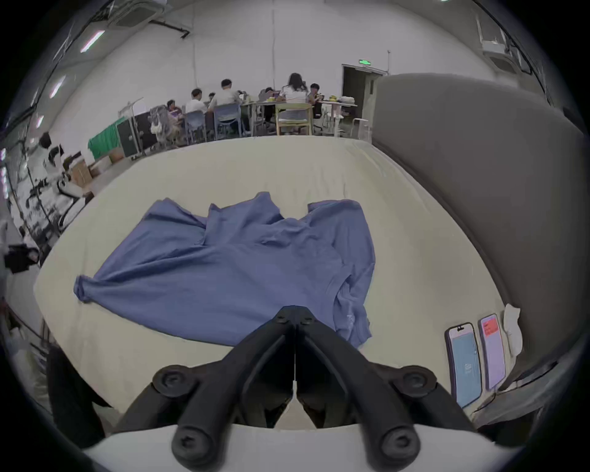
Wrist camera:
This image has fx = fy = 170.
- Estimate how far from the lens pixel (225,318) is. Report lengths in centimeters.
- roughly 23 cm
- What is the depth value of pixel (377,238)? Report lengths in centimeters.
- roughly 37 cm
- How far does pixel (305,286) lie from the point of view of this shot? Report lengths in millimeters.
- roughly 279 mm
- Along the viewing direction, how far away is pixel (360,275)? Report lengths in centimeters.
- roughly 29 cm
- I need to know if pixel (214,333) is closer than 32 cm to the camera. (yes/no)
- yes
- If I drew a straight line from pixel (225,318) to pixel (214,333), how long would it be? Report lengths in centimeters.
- roughly 3 cm
